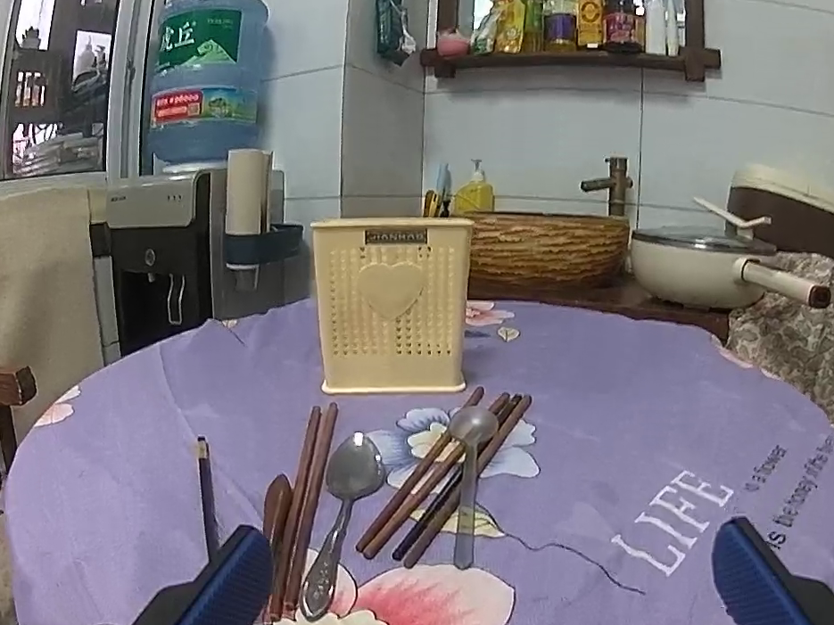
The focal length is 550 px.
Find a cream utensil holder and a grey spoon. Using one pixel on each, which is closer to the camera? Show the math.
Cream utensil holder: pixel (389, 275), depth ≈ 45.4 cm
Grey spoon: pixel (354, 468), depth ≈ 33.3 cm
Comparison: 33.3 < 45.4
Closer to the camera: grey spoon
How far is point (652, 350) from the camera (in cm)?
60.5
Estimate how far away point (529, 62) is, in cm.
122.7
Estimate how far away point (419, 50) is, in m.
1.287
